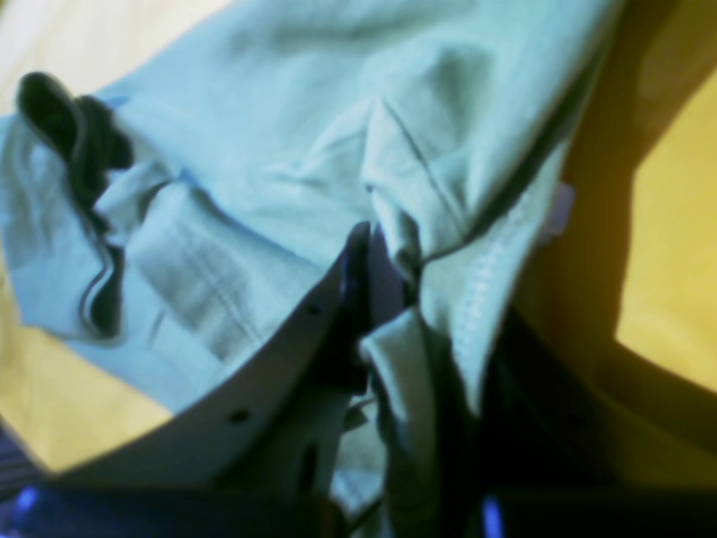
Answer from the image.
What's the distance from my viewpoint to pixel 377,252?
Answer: 0.105 meters
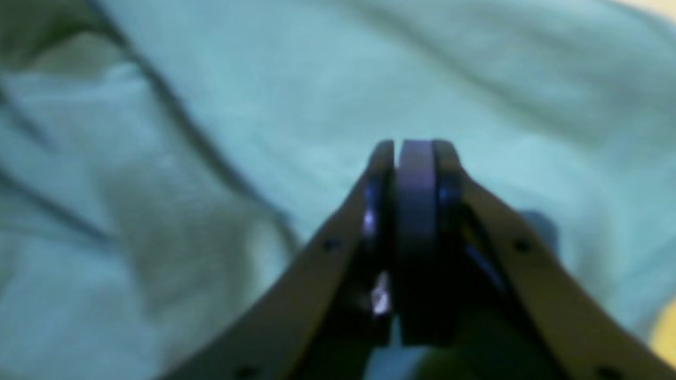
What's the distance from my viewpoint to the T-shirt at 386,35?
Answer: 0.142 meters
